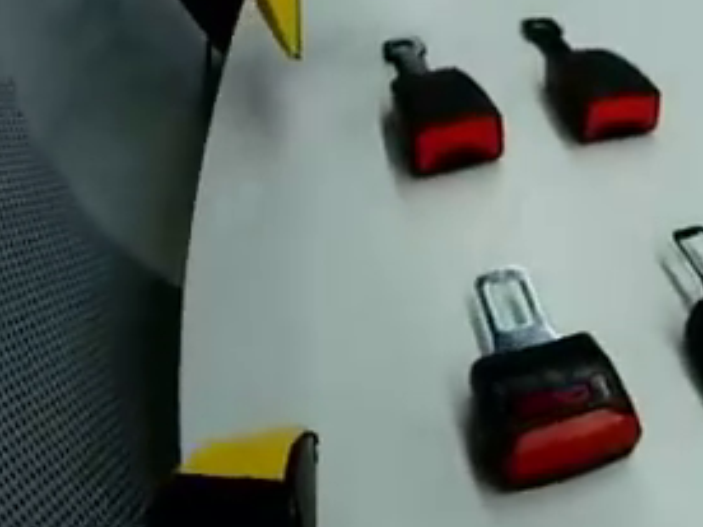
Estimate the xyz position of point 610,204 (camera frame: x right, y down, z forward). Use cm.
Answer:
(12.9, -2.8, 24.9)

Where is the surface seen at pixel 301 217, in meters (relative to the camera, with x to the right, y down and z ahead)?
(-0.026, -0.023, 0.283)

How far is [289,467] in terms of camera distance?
9.8 centimetres

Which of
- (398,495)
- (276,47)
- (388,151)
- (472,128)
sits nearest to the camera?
(398,495)

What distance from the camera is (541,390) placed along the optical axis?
168 millimetres

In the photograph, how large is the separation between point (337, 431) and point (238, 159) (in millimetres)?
185

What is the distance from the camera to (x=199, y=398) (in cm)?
22.6

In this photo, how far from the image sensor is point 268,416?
0.215 meters

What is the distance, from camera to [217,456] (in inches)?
4.04

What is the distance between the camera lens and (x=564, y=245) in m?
0.239

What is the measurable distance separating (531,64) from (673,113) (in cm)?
10.7

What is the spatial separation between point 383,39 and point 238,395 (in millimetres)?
295

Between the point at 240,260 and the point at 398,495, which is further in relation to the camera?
the point at 240,260

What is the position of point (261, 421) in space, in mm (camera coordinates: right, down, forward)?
(-40, 64, 214)

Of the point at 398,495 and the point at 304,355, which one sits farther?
the point at 304,355

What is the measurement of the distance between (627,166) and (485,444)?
7.05 inches

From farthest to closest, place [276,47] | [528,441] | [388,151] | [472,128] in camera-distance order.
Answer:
[276,47] > [388,151] > [472,128] > [528,441]

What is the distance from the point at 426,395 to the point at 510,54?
263mm

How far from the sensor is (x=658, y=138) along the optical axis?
0.894ft

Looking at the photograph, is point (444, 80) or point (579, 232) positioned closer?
point (579, 232)

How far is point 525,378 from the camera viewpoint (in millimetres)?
172

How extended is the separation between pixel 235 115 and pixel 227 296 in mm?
153

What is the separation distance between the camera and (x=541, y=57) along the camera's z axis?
34.7cm
